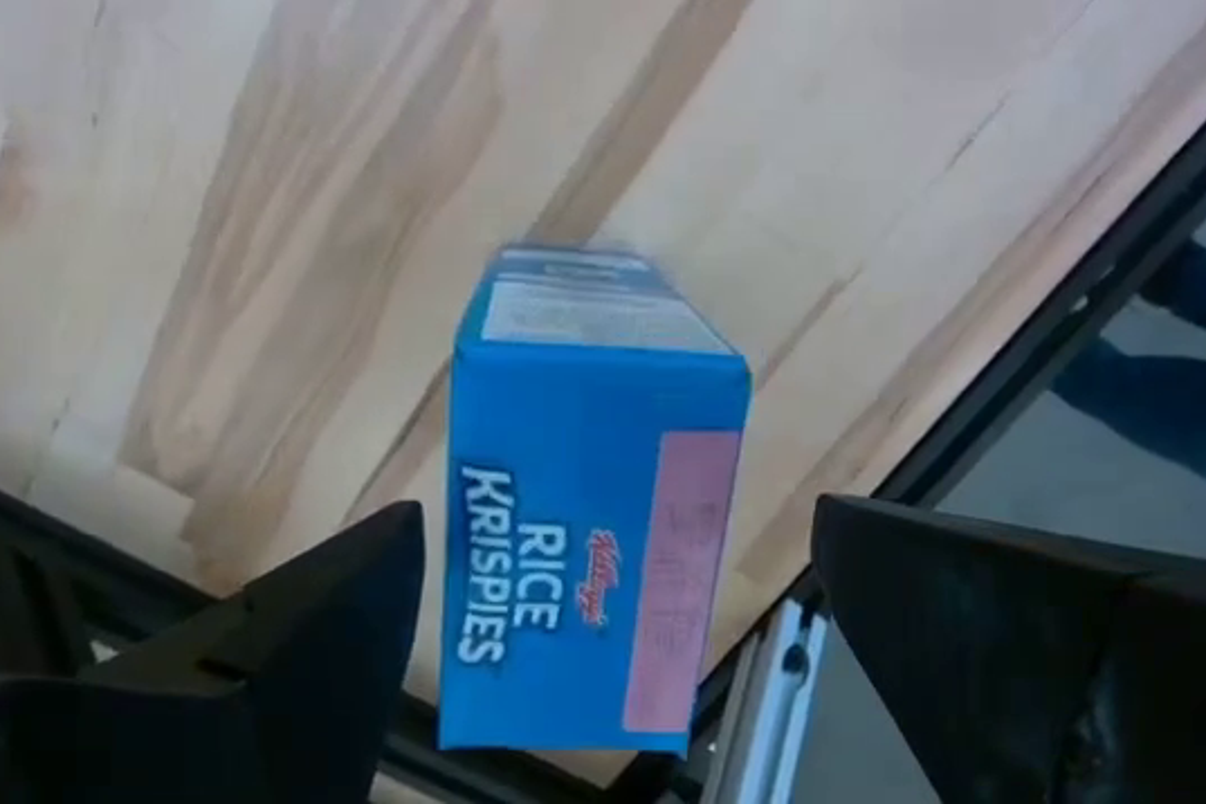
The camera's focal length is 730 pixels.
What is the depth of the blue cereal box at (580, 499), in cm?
10.5
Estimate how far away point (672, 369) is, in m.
0.10
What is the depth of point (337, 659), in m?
0.07
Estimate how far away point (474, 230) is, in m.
0.21
